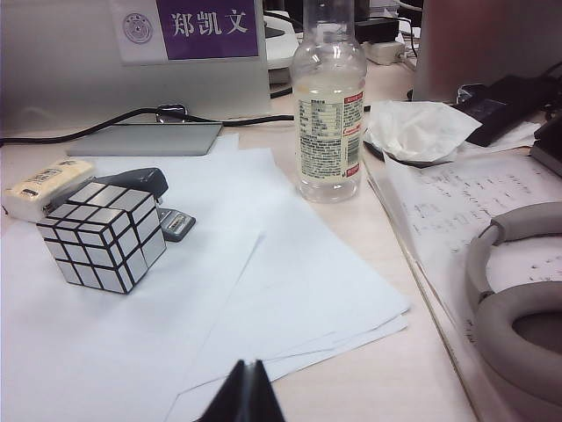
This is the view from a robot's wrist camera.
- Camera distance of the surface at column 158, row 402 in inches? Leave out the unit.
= 9.0
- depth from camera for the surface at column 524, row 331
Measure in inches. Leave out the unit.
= 9.5
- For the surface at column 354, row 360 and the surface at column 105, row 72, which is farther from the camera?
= surface at column 105, row 72
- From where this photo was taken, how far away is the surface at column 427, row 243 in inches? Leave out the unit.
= 12.9
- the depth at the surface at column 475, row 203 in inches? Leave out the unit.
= 14.6
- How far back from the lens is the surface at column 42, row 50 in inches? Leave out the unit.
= 20.6
